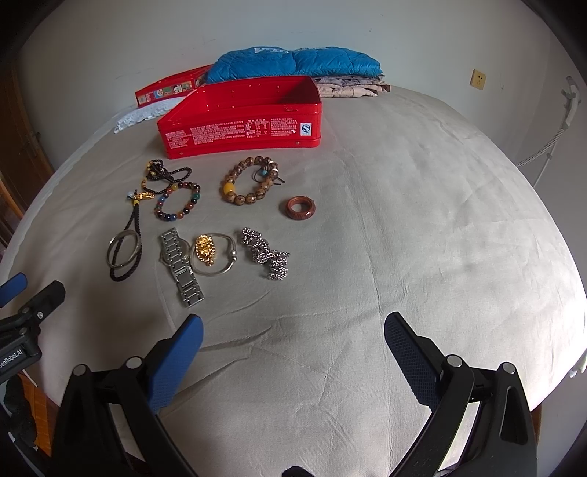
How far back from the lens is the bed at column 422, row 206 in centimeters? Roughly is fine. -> ~23 cm
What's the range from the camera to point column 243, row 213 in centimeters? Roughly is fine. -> ~22 cm
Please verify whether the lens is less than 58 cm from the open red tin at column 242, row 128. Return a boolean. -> True
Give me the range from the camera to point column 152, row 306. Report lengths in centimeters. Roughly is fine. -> ~16 cm
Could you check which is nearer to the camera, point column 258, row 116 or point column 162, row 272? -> Point column 162, row 272
